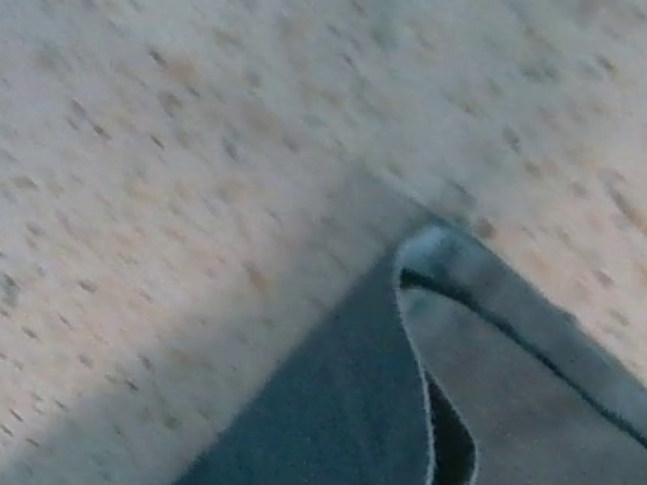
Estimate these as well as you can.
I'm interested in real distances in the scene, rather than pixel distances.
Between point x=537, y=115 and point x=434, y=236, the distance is 2.5 cm.
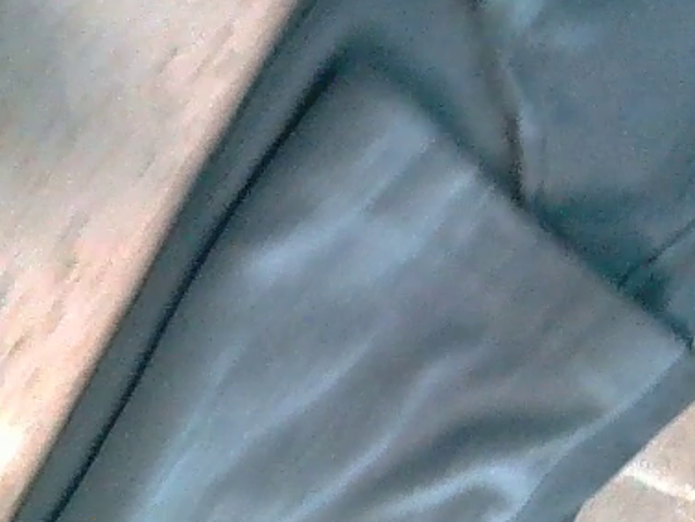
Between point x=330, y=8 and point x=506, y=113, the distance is 6.0 cm.
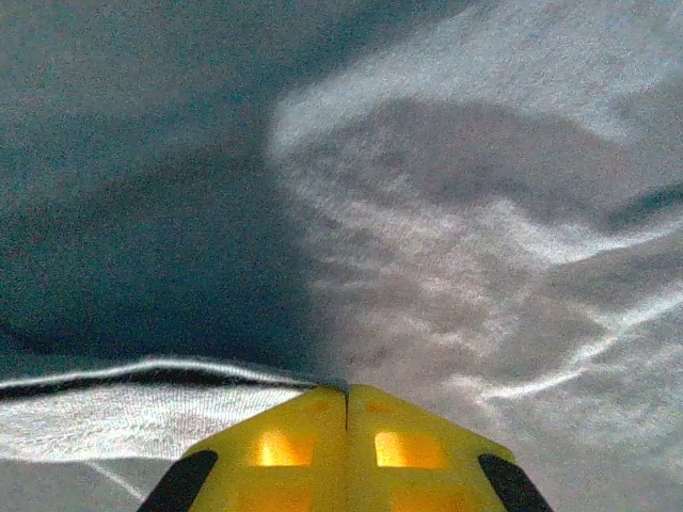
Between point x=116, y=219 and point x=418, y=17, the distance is 11.4 cm.
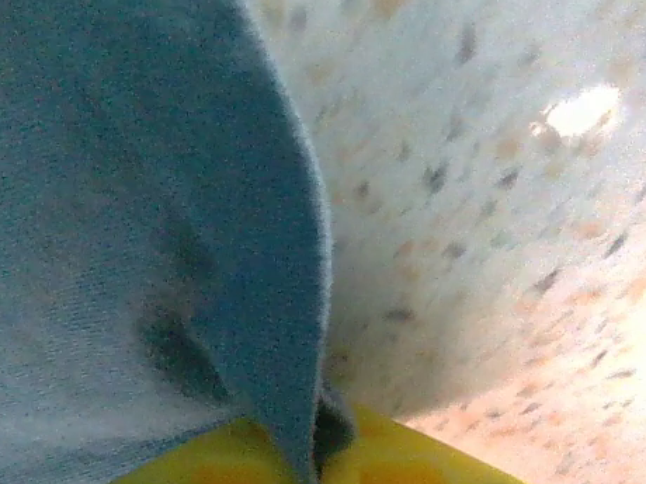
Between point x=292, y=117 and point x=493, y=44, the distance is 2.4 cm.
